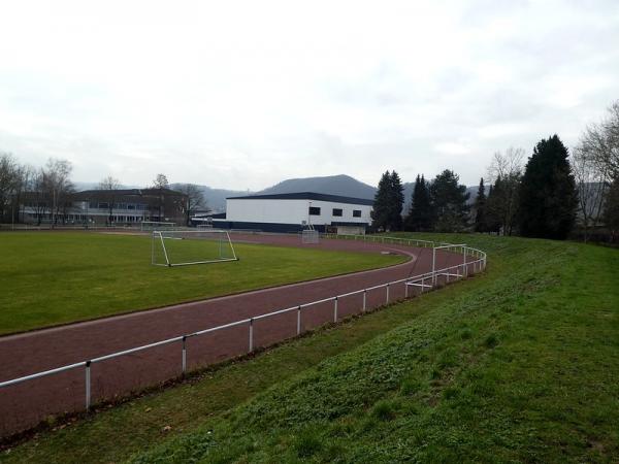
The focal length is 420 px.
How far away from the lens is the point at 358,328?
1402cm

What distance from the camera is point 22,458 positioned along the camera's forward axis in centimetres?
645

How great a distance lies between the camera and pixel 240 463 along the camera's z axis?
551 centimetres

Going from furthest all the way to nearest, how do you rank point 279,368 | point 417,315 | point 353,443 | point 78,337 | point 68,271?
point 68,271 > point 417,315 > point 78,337 > point 279,368 > point 353,443

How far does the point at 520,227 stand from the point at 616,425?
54.3 meters

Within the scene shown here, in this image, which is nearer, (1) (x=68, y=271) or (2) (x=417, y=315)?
(2) (x=417, y=315)

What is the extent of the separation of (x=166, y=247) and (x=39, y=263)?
1577 cm

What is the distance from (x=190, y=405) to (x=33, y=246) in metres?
37.9

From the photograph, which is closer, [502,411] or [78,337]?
[502,411]

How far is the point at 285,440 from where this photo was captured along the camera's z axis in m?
5.88

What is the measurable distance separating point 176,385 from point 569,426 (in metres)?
7.56

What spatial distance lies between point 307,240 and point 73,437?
4920cm

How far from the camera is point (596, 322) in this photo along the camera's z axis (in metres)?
9.80

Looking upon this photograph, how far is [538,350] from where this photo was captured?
26.0 feet

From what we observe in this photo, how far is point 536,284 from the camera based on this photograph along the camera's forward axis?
1608 centimetres

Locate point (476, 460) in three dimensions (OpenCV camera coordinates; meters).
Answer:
(1.79, 2.45, 4.54)

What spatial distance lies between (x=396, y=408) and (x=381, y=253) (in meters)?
37.7

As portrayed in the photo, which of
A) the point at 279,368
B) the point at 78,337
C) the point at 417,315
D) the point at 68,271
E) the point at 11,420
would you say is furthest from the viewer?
the point at 68,271

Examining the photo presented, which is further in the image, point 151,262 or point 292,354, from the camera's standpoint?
point 151,262

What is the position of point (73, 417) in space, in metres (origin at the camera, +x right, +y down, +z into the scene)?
(-4.37, 3.43, 7.83)

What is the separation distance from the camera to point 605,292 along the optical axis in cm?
1376

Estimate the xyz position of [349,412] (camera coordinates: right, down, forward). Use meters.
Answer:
(0.61, 2.77, 6.47)

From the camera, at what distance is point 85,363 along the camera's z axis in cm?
796
